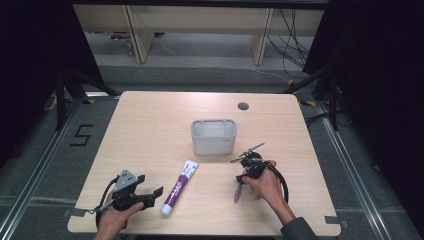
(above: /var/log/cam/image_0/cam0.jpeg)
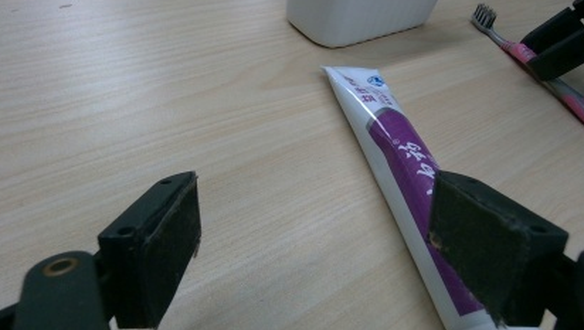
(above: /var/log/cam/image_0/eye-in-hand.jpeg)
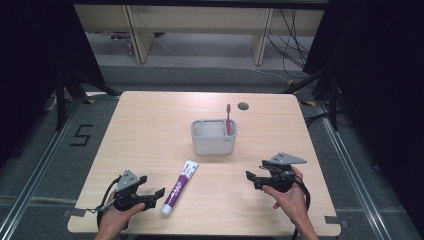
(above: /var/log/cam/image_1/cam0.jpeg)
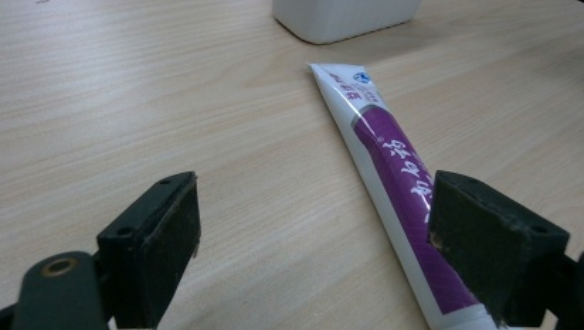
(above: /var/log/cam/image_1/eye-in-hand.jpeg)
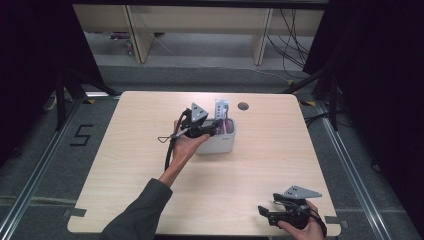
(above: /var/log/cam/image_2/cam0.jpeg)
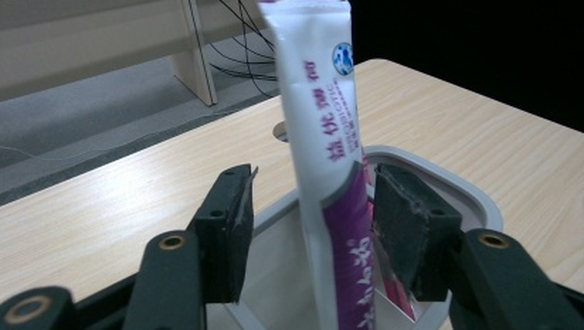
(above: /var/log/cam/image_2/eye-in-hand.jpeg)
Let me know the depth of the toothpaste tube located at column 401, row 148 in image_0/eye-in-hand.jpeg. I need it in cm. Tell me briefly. It's about 15.5 centimetres away.
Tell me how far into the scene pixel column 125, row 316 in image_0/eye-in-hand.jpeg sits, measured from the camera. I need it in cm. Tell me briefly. Roughly 6.5 centimetres from the viewpoint.
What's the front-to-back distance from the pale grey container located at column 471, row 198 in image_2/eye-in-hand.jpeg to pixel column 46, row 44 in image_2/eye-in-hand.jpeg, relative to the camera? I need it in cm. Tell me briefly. 99.9 centimetres behind.
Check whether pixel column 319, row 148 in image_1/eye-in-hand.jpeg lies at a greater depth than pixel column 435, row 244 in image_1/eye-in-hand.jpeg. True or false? True
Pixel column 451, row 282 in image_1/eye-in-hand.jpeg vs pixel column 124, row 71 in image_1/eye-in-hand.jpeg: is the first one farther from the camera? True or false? False
